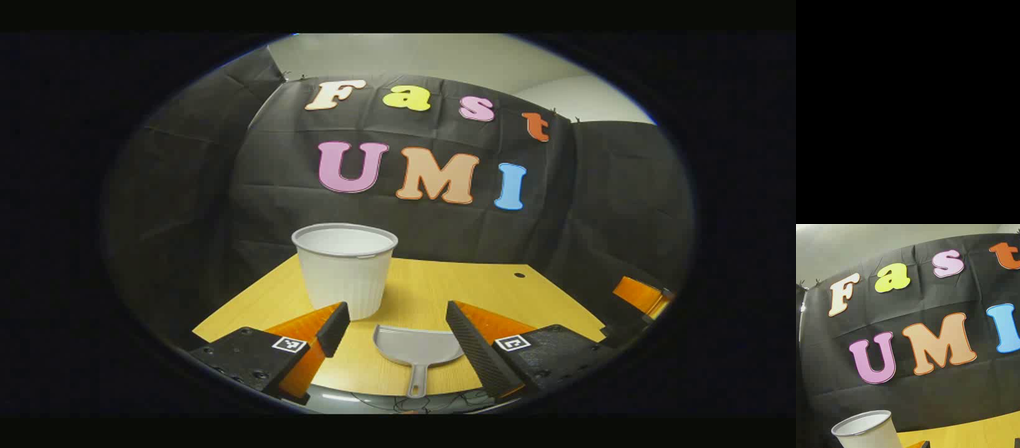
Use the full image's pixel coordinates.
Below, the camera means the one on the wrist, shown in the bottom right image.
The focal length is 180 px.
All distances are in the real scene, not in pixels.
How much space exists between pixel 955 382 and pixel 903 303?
498 mm

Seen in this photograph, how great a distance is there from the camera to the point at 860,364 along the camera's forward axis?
903 millimetres

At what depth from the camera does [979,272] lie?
2.587 feet

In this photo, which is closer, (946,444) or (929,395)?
(946,444)

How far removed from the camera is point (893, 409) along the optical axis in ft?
2.656

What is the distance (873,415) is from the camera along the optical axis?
0.497 metres

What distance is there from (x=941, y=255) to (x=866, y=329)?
0.575 m

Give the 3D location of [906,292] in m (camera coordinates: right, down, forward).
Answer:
(-0.018, -0.248, 0.889)

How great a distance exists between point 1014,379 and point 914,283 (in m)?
0.713

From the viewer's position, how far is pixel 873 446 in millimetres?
343

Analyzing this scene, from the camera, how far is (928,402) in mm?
761

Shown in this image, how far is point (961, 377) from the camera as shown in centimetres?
73.5

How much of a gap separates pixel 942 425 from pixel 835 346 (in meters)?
0.753

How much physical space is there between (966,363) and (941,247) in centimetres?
73.1

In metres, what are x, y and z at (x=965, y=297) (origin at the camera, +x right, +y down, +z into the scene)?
(0.248, -0.213, 0.789)

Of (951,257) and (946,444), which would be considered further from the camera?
(951,257)

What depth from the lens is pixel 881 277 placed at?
0.956 meters

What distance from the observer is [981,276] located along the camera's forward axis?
782mm

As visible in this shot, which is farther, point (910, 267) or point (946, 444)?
point (910, 267)

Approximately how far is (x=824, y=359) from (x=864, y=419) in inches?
24.39

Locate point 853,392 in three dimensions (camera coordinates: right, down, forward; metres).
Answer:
(-0.311, 0.310, 0.891)
